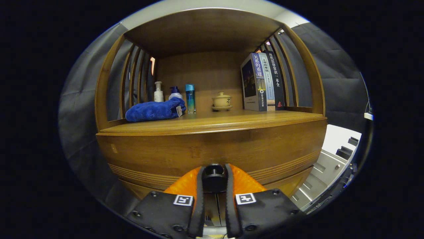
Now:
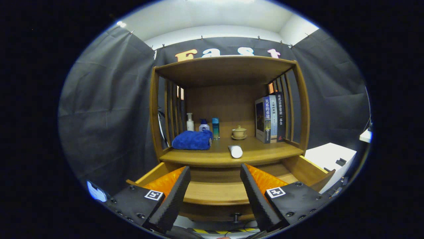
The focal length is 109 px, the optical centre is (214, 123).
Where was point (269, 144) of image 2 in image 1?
[265, 112]
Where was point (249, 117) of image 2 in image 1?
[234, 85]
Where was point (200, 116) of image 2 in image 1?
[173, 87]
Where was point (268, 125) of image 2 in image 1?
[262, 85]
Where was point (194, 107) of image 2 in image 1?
[166, 77]
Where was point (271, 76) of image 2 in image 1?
[258, 39]
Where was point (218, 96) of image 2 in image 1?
[195, 63]
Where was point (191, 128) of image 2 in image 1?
[159, 100]
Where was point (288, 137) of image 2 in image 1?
[290, 104]
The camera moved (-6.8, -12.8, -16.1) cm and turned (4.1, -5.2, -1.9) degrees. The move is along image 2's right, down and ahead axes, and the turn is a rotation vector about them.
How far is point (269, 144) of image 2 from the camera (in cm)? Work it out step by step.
Same point in image 1: (265, 112)
Lens distortion: too large to triangulate
Estimated depth ≈ 47.7 cm
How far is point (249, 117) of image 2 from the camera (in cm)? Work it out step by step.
Same point in image 1: (234, 85)
Lens distortion: too large to triangulate
Estimated depth ≈ 67.1 cm
